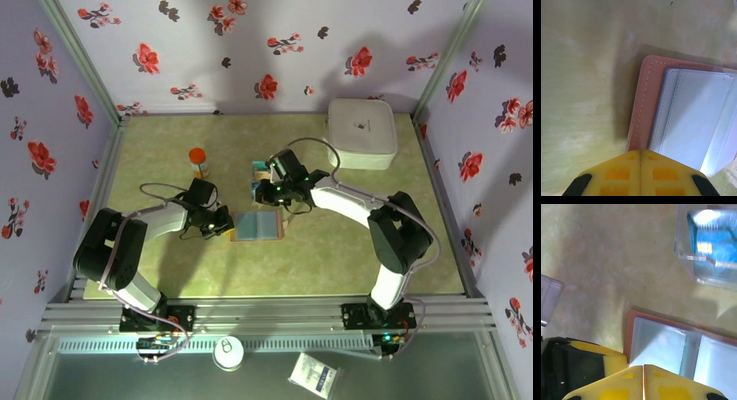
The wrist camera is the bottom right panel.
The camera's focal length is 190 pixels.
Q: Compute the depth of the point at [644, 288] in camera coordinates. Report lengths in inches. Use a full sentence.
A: In this image, the depth of the point at [644, 288] is roughly 8.0 in.
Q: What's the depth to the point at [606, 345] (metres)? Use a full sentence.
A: The distance from the camera to the point at [606, 345] is 0.245 m.
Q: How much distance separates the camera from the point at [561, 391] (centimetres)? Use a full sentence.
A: The range from the camera to the point at [561, 391] is 17.3 cm.
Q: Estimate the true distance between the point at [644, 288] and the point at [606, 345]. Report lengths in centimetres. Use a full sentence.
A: The point at [606, 345] lies at a distance from the point at [644, 288] of about 9.4 cm.
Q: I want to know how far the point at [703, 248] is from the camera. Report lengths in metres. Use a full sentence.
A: The distance from the camera to the point at [703, 248] is 0.136 m.
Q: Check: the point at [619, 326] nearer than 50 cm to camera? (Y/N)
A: Y
